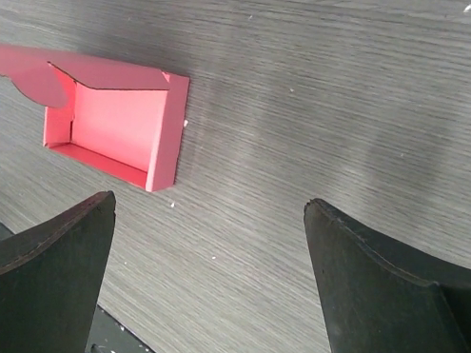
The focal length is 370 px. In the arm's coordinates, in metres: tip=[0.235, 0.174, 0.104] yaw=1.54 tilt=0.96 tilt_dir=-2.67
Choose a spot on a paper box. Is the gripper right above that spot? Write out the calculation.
Paper box: at (113, 112)
Spot straight below the gripper: (294, 179)
Gap right in the picture: about -0.154 m
Gap up in the picture: about 0.041 m
Picture right, in the arm's axes = (cos(yaw), sin(yaw)) = (cos(1.54), sin(1.54)) = (0.031, 1.000)
Picture up, in the arm's axes = (-sin(yaw), cos(yaw)) = (-1.000, 0.031)
Move = gap right * picture right + gap up * picture up = -0.154 * (0.031, 1.000) + 0.041 * (-1.000, 0.031) = (-0.046, -0.153) m
New position = tip + move = (0.235, 0.174) + (-0.046, -0.153) = (0.189, 0.021) m
Length of the move = sqrt((-0.046)^2 + (-0.153)^2) = 0.160 m
Lined up (within 0.02 m)? 0.160 >= 0.02, so no
